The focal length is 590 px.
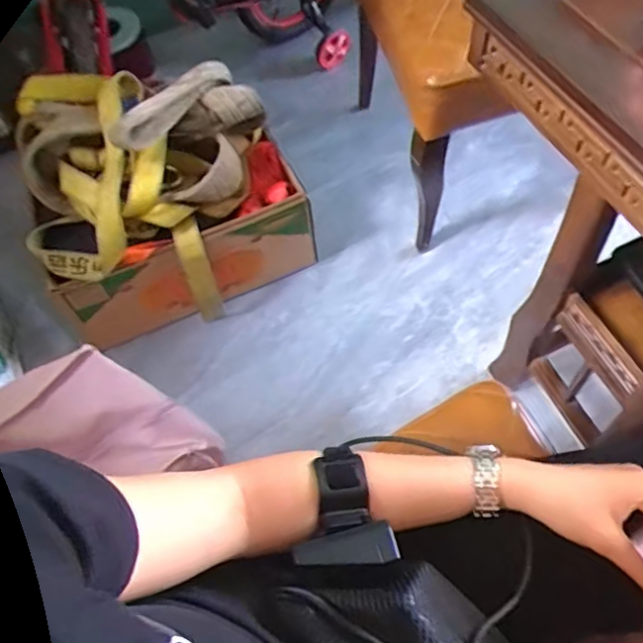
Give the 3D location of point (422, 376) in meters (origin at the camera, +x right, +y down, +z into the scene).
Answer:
(0.203, 0.110, 1.174)

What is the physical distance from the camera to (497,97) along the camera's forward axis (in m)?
0.96

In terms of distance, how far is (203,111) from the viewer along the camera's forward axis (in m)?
1.11

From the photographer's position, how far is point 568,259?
777 millimetres

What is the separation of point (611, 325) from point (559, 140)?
1.338ft

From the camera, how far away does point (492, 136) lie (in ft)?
4.94

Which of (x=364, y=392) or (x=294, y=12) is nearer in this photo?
(x=364, y=392)

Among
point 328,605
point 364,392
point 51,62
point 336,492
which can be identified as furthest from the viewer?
point 51,62

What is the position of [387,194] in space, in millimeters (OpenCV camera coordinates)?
(160, -310, 1429)

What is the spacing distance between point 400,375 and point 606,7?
0.74 m

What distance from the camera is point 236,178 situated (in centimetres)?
112.4

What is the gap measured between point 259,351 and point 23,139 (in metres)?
0.67

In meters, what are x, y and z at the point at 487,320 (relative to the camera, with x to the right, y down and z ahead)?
(0.347, -0.003, 1.226)

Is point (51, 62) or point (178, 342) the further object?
point (51, 62)

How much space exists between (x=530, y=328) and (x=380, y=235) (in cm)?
53.2

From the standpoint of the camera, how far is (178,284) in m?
1.20

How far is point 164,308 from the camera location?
123.1cm

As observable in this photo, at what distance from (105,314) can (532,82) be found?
924 mm

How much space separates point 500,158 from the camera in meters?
1.48

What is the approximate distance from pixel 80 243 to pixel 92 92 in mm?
283

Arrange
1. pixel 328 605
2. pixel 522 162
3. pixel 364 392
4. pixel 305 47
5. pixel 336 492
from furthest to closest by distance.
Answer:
1. pixel 305 47
2. pixel 522 162
3. pixel 364 392
4. pixel 336 492
5. pixel 328 605

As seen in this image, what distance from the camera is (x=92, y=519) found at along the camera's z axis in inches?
10.26

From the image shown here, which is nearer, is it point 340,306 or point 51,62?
point 340,306
